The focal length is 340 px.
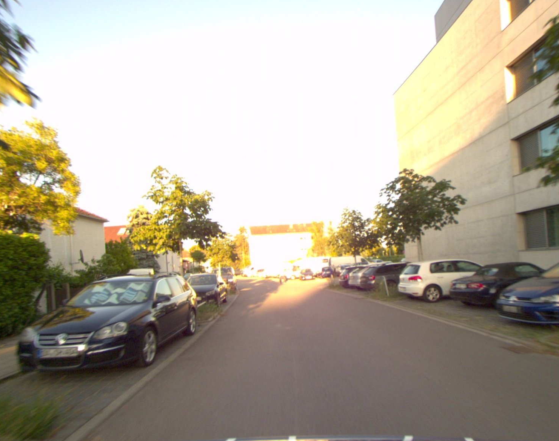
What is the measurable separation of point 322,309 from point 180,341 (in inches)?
249

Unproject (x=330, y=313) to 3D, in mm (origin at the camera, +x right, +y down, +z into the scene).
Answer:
(1778, 3219, 11477)

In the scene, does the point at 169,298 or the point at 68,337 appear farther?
the point at 169,298

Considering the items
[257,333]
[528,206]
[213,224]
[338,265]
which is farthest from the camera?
[338,265]

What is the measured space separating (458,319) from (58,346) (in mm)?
8992

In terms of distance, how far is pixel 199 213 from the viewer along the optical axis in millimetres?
11152

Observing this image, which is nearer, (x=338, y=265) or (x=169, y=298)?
(x=169, y=298)

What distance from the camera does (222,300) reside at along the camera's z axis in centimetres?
1487

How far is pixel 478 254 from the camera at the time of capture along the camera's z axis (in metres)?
18.5

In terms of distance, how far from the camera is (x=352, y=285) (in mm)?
19174

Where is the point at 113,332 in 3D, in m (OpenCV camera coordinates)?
(-2.35, 1.60, 4.82)

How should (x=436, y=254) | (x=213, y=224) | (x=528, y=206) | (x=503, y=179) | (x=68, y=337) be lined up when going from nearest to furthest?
(x=68, y=337)
(x=213, y=224)
(x=528, y=206)
(x=503, y=179)
(x=436, y=254)

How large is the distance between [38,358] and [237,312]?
8777mm

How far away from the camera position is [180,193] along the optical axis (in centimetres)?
1169

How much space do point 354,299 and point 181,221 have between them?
9.06m

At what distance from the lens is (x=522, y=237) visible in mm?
15660

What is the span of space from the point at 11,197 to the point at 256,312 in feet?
27.9

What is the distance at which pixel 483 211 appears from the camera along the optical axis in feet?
59.9

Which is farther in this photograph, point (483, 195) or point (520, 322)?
point (483, 195)

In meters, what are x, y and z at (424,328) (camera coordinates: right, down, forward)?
(3.59, 2.67, 8.03)

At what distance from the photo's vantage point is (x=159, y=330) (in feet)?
19.1

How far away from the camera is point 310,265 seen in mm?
45557

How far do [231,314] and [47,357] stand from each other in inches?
319
